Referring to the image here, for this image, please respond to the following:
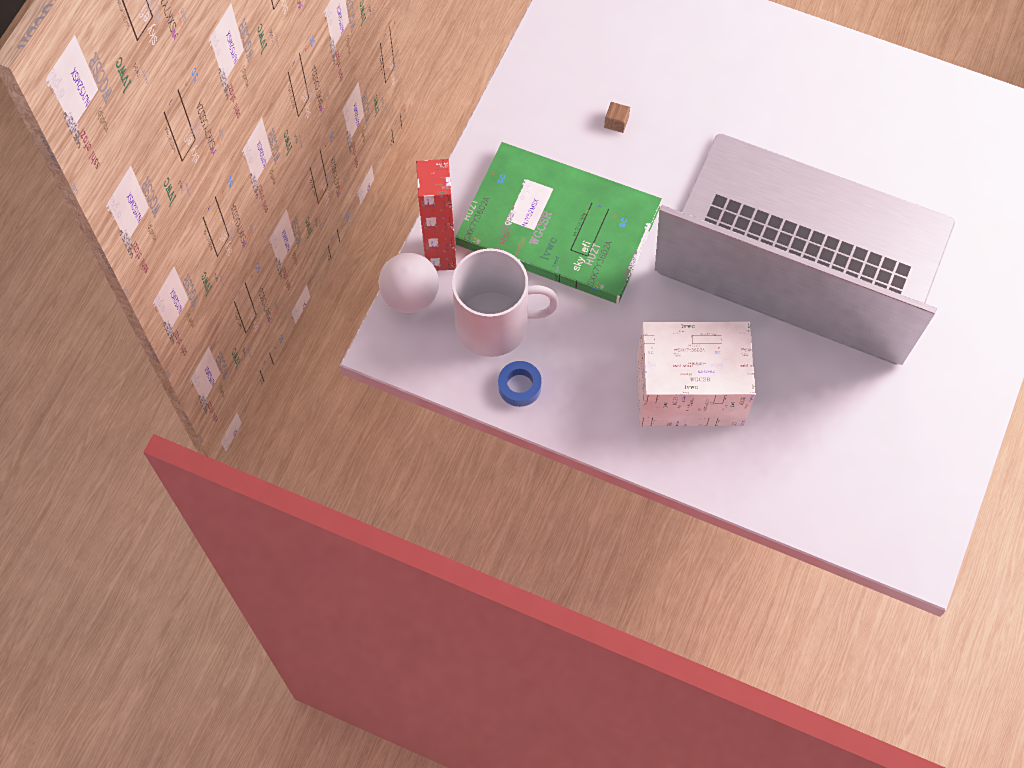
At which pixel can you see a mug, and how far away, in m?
(494,293), 1.957 m

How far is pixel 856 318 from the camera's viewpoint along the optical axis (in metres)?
1.829

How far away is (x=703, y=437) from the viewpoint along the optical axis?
188.4cm

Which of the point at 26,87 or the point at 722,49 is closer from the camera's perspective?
the point at 26,87

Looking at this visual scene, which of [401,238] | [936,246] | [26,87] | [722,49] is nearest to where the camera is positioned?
[26,87]

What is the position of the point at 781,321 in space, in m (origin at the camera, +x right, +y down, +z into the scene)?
(0.337, -0.078, 1.945)

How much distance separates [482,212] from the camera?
1983 mm

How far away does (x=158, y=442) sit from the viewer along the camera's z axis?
1449mm

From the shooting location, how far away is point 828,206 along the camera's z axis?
6.552 feet

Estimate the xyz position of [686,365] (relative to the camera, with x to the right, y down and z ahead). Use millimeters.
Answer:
(204, -22, 1814)

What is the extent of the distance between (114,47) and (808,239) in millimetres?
877

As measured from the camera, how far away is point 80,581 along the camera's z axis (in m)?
2.518

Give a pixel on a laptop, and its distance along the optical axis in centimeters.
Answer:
[815,232], 198.1 centimeters

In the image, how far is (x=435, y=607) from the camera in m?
1.503

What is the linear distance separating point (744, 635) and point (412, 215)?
0.943m

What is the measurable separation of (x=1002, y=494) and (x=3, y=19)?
6.560 feet

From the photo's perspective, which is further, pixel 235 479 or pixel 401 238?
pixel 401 238

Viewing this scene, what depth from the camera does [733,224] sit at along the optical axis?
198.7 cm

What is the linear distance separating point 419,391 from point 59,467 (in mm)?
950
